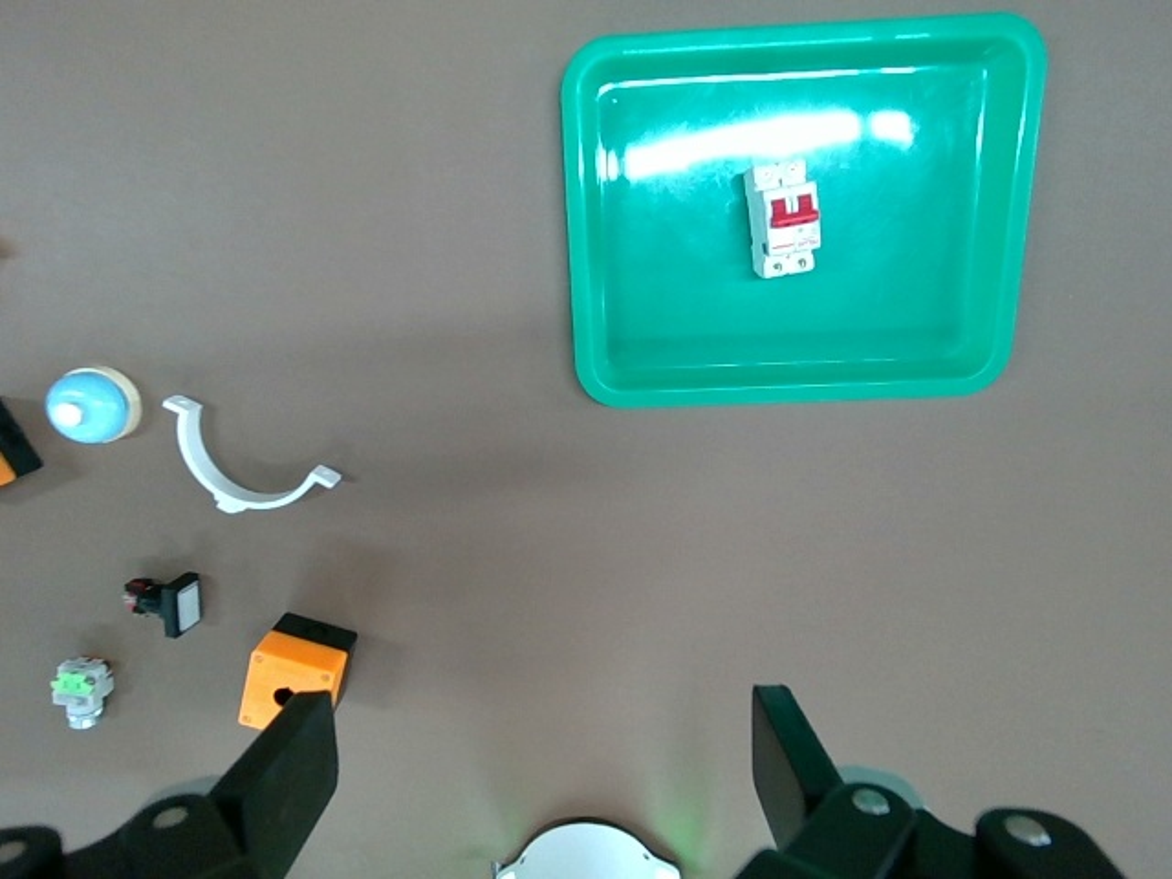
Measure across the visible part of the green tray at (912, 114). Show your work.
Real size ≈ 33.2 cm
Edges: (567, 224), (1028, 201)
Size in the image = √((1028 − 567)² + (224 − 201)²) = 462 px
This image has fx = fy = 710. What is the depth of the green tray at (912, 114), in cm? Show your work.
Depth = focal length × real size / size in the image = 710 × 33.2 / 462 = 51.0 cm
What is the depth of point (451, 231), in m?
0.549
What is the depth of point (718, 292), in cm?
55.4
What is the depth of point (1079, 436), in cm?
57.5
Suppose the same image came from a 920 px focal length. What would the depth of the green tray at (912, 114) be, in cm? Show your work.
Depth = focal length × real size / size in the image = 920 × 33.2 / 462 = 66.1 cm
